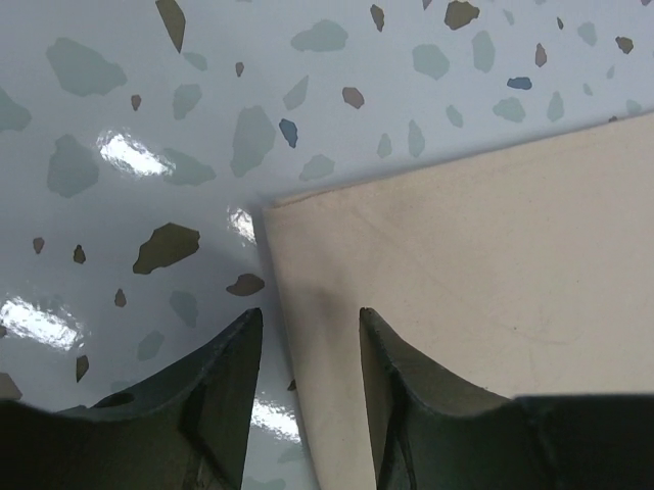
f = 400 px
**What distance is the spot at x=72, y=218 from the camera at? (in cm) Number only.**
13.0

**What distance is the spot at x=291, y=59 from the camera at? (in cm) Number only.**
15.2

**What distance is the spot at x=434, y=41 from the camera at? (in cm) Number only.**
17.5

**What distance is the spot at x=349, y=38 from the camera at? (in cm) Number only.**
16.0

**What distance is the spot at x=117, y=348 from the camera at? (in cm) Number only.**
13.9

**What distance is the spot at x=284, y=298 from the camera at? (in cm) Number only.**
16.0

